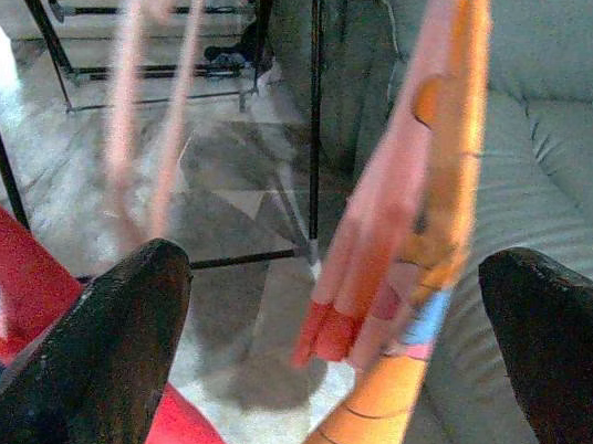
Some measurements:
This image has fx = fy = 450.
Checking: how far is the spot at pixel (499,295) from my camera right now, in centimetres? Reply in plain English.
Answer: The spot at pixel (499,295) sits 9.4 centimetres from the camera.
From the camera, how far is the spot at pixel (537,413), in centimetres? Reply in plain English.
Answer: The range from the camera to the spot at pixel (537,413) is 8.2 centimetres.
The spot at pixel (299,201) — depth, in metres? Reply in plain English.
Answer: The spot at pixel (299,201) lies at roughly 1.101 metres from the camera.
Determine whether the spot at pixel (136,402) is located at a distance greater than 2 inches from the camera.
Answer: yes
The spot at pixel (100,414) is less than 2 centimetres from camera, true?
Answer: no
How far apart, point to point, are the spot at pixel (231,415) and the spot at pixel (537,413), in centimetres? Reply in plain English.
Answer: The 3D distance between the spot at pixel (231,415) and the spot at pixel (537,413) comes to 74.8 centimetres.
